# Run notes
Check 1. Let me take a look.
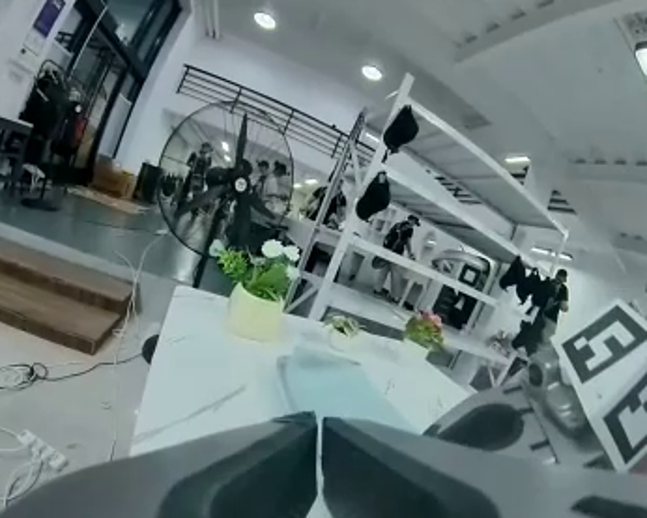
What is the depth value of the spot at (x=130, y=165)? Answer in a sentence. The spot at (x=130, y=165) lies at roughly 5.25 m from the camera.
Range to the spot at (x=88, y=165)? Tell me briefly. The spot at (x=88, y=165) sits 4.16 m from the camera.
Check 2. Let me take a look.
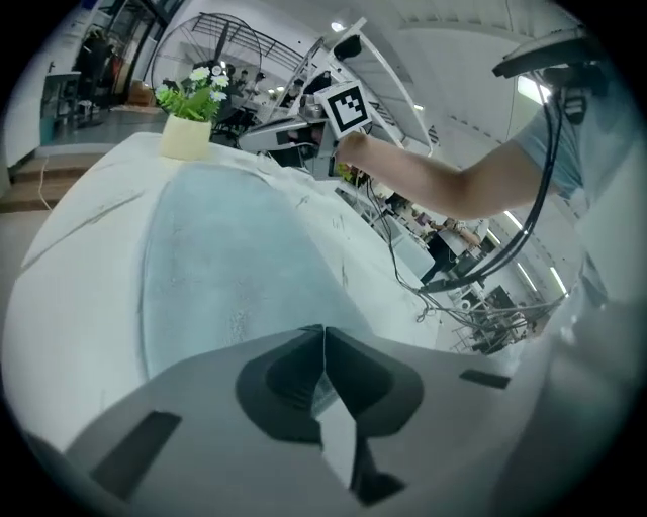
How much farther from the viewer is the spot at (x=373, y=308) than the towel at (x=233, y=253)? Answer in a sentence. Relative to the towel at (x=233, y=253), the spot at (x=373, y=308) is further back by 0.07 m.
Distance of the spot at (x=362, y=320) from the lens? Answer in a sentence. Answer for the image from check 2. The camera is separated from the spot at (x=362, y=320) by 0.17 m.
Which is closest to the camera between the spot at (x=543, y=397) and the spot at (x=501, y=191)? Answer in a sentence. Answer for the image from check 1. Measured from the camera, the closer of the spot at (x=543, y=397) and the spot at (x=501, y=191) is the spot at (x=543, y=397).
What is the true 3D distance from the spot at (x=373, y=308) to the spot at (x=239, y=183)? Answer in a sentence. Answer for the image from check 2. The spot at (x=373, y=308) and the spot at (x=239, y=183) sit about 0.30 m from each other.
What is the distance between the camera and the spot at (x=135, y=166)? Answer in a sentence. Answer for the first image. The distance between the lens and the spot at (x=135, y=166) is 5.46 m.
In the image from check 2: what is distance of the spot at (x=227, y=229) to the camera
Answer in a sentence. The image puts the spot at (x=227, y=229) at a depth of 0.15 m.
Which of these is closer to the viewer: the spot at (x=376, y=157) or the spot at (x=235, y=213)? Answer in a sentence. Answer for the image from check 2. In the depth comparison of the spot at (x=376, y=157) and the spot at (x=235, y=213), the closer one is the spot at (x=235, y=213).
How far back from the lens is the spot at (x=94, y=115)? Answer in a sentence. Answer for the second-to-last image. The z-distance from the camera to the spot at (x=94, y=115) is 3.78 m.
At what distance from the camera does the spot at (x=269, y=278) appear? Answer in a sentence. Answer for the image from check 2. The z-distance from the camera to the spot at (x=269, y=278) is 0.14 m.
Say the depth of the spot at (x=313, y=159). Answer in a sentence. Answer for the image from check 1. From the lens, the spot at (x=313, y=159) is about 7.42 m away.
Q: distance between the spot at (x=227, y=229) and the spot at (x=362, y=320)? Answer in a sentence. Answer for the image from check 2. The spot at (x=227, y=229) and the spot at (x=362, y=320) are 0.19 m apart.
